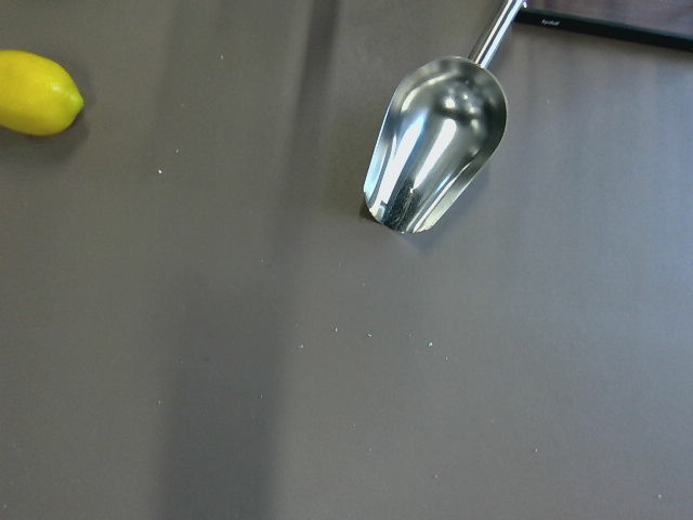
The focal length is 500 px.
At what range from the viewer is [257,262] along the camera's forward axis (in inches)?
16.89

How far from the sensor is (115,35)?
1.493 feet

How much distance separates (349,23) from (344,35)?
0.013 meters

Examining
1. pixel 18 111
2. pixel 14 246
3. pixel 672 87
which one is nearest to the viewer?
pixel 18 111

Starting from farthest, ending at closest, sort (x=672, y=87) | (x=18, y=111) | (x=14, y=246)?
(x=672, y=87)
(x=14, y=246)
(x=18, y=111)

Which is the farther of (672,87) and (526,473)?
(672,87)

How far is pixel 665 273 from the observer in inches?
17.20

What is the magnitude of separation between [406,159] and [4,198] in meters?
0.347

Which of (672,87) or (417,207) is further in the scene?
(672,87)

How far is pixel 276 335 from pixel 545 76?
0.337 meters

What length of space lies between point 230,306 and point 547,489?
0.991ft

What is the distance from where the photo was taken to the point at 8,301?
0.419 m

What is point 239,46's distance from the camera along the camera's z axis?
1.499 ft

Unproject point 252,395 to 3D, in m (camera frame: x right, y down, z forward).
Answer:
(-0.078, 0.113, 0.413)

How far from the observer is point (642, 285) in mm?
435

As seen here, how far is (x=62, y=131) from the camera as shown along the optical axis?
0.441 metres

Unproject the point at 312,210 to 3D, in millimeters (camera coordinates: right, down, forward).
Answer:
(-31, -42, 437)

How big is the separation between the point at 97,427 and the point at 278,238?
8.35 inches

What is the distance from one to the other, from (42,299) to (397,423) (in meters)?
0.314

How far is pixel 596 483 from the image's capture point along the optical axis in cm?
41.0

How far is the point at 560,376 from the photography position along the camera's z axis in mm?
422

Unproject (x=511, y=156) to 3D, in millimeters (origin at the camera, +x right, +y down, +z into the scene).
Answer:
(147, -91, 449)

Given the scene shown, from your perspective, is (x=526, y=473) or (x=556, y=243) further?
(x=556, y=243)
